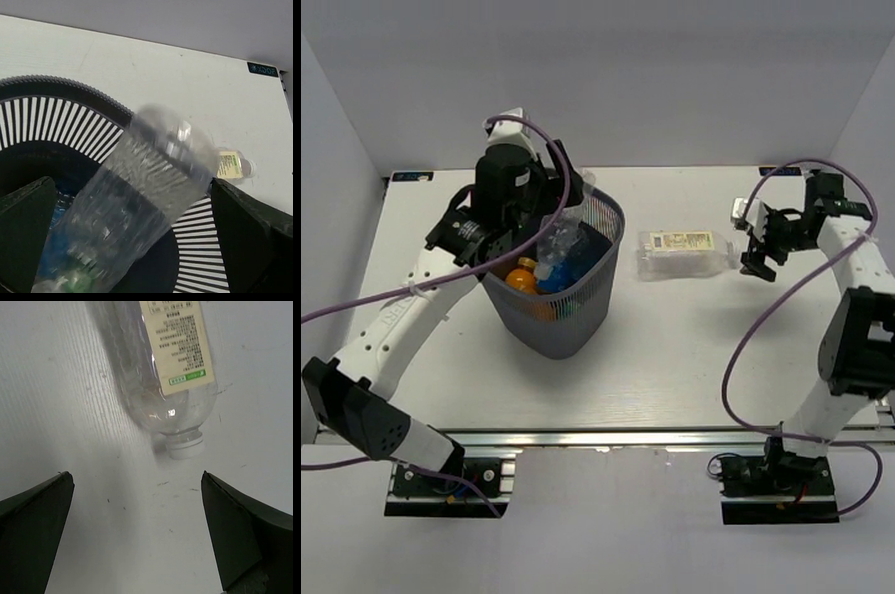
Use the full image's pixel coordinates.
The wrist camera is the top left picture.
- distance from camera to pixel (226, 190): 12.3 cm
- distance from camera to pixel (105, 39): 58.3 cm
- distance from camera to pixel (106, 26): 57.1 cm
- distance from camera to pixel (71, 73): 52.9 cm
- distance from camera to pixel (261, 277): 8.5 cm
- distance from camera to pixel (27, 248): 11.2 cm
